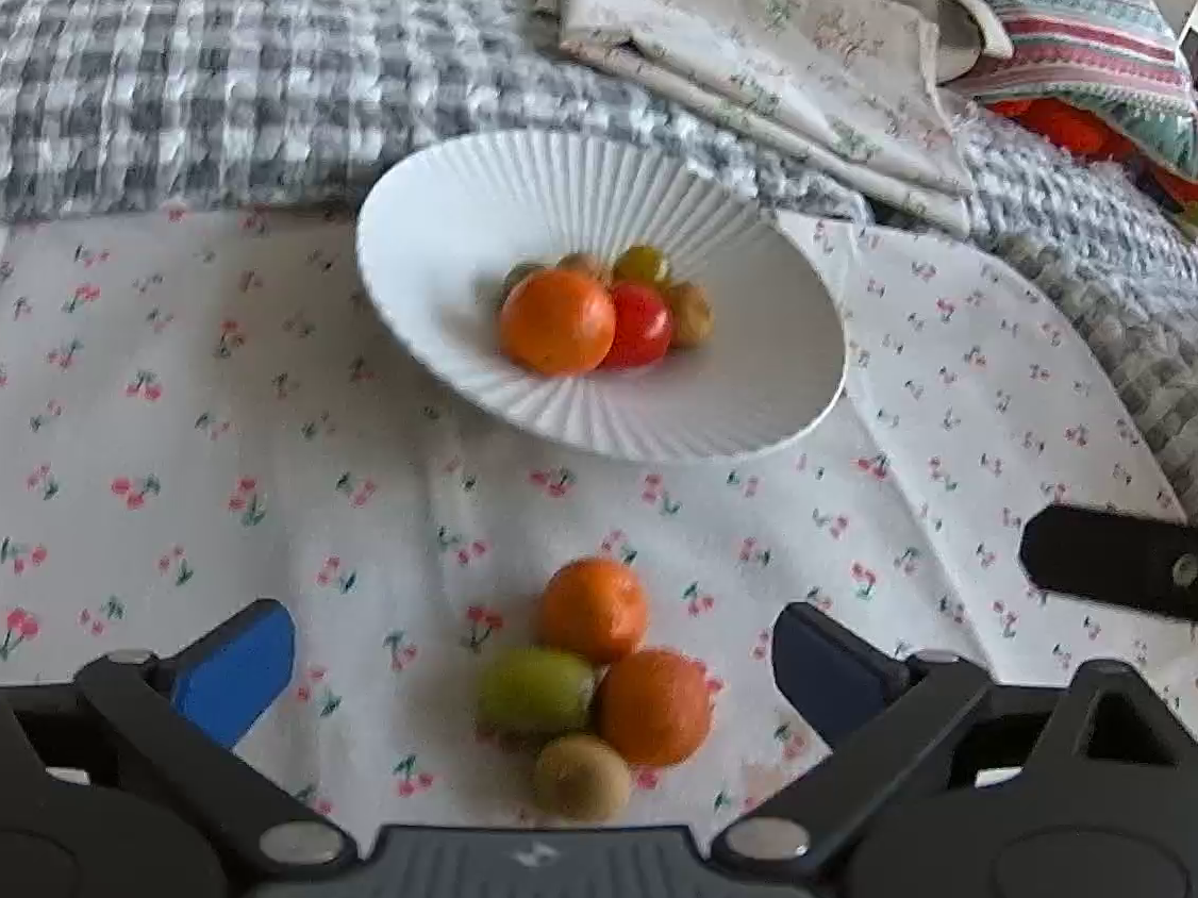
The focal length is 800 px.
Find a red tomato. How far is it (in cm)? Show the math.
Position in the image: (641, 311)
Endpoints: (635, 366), (643, 286)
Size in pixels = √((643 − 635)² + (366 − 286)²) = 80 px
Physical size ≈ 3.4 cm
Distance from the camera = focal length × physical size / size in pixels = 800 × 3.4 / 80 = 34.0 cm
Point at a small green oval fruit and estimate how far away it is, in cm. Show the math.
Position in the image: (534, 691)
Endpoints: (478, 689), (592, 693)
Size in pixels = √((592 − 478)² + (693 − 689)²) = 114 px
Physical size ≈ 3.4 cm
Distance from the camera = focal length × physical size / size in pixels = 800 × 3.4 / 114 = 23.9 cm
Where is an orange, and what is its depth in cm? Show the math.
Position in the image: (558, 316)
Endpoints: (499, 321), (614, 321)
Size in pixels = 614 − 499 = 115 px
Physical size ≈ 4.3 cm
Distance from the camera = focal length × physical size / size in pixels = 800 × 4.3 / 115 = 29.9 cm
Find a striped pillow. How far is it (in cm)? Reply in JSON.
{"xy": [1096, 47], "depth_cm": 52.5}
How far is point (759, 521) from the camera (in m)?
0.304
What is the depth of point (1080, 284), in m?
0.436
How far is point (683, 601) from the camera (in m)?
0.273
